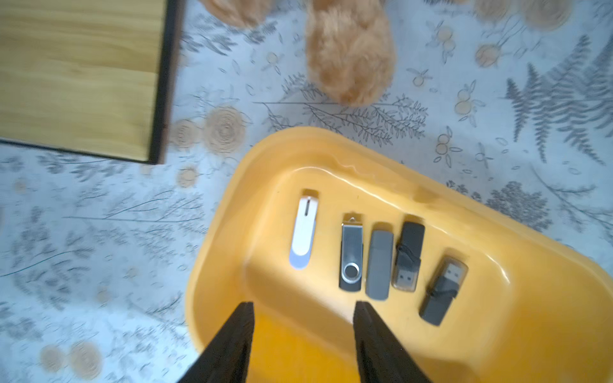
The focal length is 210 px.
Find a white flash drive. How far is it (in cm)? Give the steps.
Location: (307, 205)
Endpoints: (297, 269), (309, 196)
Apparent size = sqrt((309 - 297)**2 + (269 - 196)**2) = 74 px
Actual size ~ 5.8 cm
Distance = focal length * actual size / apparent size = 210 * 5.8 / 74 = 16.5 cm
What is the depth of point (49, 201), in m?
0.216
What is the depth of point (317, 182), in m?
0.185
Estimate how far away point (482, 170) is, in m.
0.174
